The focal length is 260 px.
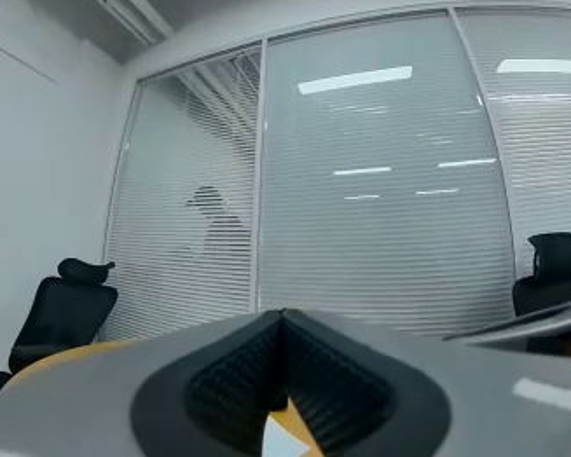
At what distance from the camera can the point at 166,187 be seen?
4.904 ft

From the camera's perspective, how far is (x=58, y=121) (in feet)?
4.442

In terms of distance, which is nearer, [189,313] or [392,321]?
[392,321]

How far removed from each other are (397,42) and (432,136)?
591mm

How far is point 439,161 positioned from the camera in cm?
103.1

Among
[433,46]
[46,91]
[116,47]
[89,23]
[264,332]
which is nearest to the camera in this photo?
[264,332]

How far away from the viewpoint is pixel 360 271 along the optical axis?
109.9 centimetres

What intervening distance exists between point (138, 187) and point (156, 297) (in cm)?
71.9

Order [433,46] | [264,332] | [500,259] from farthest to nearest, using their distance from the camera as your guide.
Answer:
[433,46] > [500,259] > [264,332]

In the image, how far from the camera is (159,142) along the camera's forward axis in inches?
62.07

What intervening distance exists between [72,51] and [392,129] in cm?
229.8

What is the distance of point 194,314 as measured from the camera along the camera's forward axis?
4.336 feet

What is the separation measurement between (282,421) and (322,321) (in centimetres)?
60.3

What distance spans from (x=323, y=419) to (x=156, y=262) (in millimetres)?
1569

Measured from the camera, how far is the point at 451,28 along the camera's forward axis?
1.037 metres

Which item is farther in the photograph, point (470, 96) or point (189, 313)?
point (189, 313)

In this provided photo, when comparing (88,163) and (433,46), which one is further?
(88,163)

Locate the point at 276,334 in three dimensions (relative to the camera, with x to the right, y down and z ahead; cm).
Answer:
(-0.4, 4.4, 10.8)

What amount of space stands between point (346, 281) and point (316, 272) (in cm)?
13.3

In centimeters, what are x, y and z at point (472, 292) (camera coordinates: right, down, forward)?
(74.7, 27.9, 94.5)

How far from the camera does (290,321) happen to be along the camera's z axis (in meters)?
0.106

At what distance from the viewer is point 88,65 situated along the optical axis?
4.961ft

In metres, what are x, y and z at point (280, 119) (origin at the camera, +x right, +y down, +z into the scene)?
(-0.027, -0.571, 1.297)
